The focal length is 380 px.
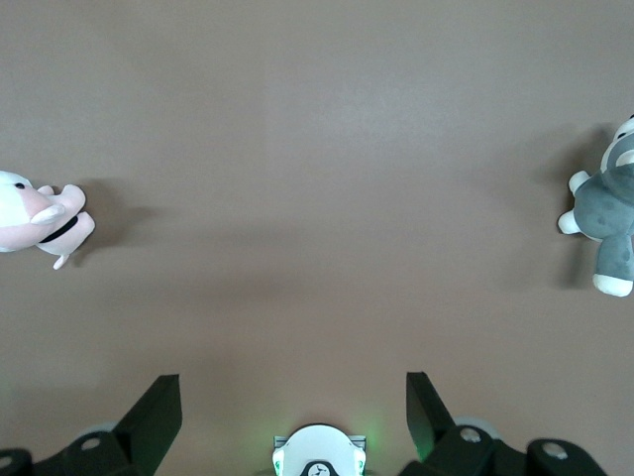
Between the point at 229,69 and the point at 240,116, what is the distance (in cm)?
7.6

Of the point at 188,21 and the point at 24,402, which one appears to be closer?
the point at 188,21

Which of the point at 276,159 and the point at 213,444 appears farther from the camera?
the point at 213,444

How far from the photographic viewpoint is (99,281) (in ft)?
2.319

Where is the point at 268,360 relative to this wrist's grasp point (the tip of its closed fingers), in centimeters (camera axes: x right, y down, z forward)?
(-8.7, 17.3, 57.5)

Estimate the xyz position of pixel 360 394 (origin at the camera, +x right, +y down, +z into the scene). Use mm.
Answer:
(80, 305, 754)

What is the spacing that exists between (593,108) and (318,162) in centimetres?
47.8

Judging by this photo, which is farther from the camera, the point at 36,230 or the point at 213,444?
the point at 213,444

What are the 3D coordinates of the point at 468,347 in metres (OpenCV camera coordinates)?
(0.286, 0.208, 0.735)

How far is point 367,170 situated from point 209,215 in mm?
290

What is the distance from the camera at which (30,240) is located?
1.852 ft

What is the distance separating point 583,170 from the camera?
0.667m

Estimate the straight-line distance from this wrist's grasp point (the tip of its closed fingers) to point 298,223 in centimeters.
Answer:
53.1

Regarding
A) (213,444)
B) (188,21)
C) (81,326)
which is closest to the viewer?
(188,21)

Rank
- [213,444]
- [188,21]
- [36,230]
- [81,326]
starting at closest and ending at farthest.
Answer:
[36,230]
[188,21]
[81,326]
[213,444]

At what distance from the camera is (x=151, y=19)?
0.619 m

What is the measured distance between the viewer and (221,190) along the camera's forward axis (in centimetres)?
67.5

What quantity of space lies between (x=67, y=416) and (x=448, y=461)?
90.8 centimetres

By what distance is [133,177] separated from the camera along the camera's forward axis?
66.9 cm

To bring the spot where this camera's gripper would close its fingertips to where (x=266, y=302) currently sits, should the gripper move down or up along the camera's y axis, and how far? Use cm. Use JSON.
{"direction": "down", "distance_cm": 5.8}

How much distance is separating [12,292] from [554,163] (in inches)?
39.88

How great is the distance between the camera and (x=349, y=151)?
0.661 m

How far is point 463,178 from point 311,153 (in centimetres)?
26.9

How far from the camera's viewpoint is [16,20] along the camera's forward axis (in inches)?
24.34

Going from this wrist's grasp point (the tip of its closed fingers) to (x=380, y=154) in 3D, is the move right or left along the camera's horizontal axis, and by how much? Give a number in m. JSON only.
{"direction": "right", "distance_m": 0.117}

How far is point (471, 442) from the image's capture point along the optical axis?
0.100 meters

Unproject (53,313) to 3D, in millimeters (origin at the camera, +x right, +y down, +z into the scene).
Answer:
(-503, 141, 719)
